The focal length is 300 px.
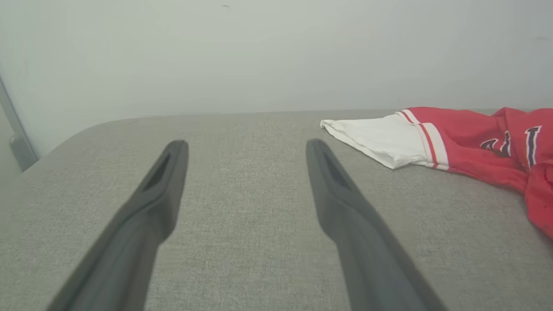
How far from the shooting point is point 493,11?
58.6cm

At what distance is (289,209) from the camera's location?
295 millimetres

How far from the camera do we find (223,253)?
25.7 centimetres

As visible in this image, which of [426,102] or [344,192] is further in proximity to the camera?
[426,102]

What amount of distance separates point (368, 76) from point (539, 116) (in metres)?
0.389

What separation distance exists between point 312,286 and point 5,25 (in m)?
0.858

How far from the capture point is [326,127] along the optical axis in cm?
43.5

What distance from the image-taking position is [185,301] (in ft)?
0.742

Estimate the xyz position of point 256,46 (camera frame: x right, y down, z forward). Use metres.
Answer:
(-0.044, -0.239, 0.634)

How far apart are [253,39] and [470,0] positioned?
44.3 centimetres

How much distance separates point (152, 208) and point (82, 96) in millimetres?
798

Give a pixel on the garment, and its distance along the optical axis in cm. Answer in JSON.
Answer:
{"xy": [552, 173], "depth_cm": 26.9}

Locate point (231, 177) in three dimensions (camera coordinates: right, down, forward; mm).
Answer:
(-52, 25, 340)

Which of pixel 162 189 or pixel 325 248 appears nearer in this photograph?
pixel 162 189

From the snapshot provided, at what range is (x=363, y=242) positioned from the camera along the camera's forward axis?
0.070 m

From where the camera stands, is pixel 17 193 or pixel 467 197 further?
pixel 17 193

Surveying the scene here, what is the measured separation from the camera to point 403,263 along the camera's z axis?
65mm

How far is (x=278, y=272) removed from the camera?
0.242m
